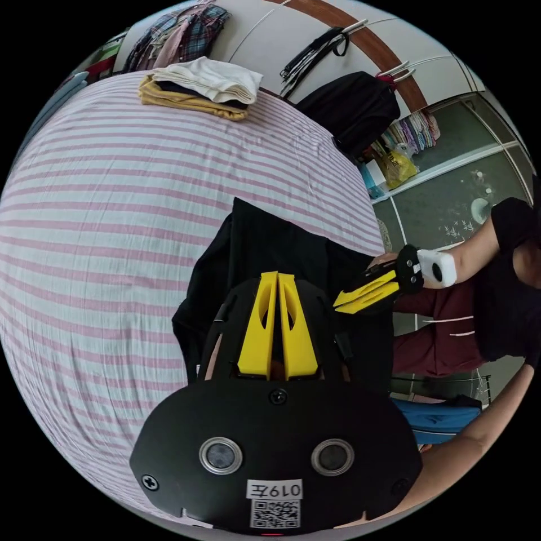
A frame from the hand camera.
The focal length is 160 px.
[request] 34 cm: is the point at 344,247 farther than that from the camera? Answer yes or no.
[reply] Yes
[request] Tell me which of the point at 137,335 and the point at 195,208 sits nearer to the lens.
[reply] Between the point at 137,335 and the point at 195,208, the one that comes first in depth is the point at 137,335.
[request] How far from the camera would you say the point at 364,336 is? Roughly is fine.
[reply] The distance from the camera to the point at 364,336 is 50 cm.
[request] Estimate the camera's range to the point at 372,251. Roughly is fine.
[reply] From the lens, the point at 372,251 is about 65 cm away.
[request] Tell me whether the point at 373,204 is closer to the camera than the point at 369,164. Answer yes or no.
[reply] No
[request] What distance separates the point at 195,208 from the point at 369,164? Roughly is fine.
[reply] A string stretched from the point at 195,208 to the point at 369,164 would measure 268 cm.
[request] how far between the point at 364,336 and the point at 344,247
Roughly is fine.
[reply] The segment joining the point at 364,336 and the point at 344,247 has a length of 33 cm.
